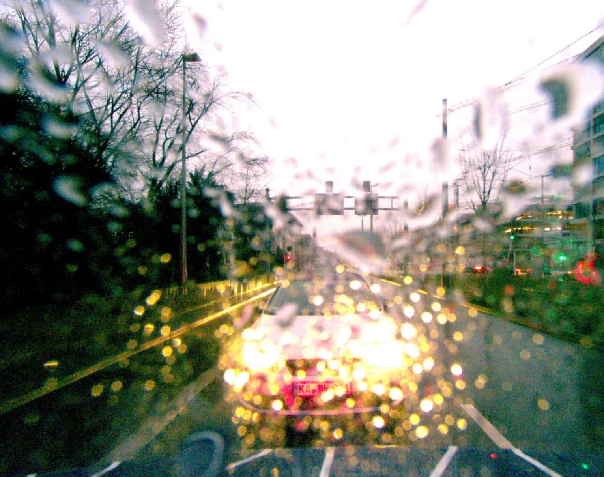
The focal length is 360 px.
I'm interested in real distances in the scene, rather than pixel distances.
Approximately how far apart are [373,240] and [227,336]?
42.2 m

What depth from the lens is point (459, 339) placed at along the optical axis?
279 inches

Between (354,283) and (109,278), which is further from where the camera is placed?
(109,278)

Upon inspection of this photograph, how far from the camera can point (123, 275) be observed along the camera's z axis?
1482cm

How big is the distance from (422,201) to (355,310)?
19608mm

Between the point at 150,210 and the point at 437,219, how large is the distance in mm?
17296

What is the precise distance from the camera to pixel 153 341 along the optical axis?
7.83 metres

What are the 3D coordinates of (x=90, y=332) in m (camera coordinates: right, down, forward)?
(-3.96, 1.80, 7.04)

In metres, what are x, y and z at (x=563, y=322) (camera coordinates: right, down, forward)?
(6.23, 1.99, 7.89)

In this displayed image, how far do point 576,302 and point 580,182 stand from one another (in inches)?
2232

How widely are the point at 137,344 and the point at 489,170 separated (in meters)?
12.9

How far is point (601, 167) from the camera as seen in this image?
167 feet

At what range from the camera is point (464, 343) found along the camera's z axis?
6.83 metres

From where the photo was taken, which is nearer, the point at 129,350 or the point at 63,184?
the point at 129,350

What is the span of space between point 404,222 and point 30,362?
101 ft

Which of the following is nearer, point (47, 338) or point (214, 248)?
point (47, 338)

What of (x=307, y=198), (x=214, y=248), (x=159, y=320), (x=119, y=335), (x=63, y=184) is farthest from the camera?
(x=307, y=198)

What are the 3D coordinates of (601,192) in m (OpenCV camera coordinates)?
(44.80, -6.84, 50.67)

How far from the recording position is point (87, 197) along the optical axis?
11.0 m

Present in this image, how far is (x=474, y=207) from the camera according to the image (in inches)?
525

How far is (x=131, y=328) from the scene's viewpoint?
330 inches

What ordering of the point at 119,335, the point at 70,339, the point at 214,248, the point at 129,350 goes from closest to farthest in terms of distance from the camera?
the point at 70,339, the point at 129,350, the point at 119,335, the point at 214,248

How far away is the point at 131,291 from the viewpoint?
12725 millimetres
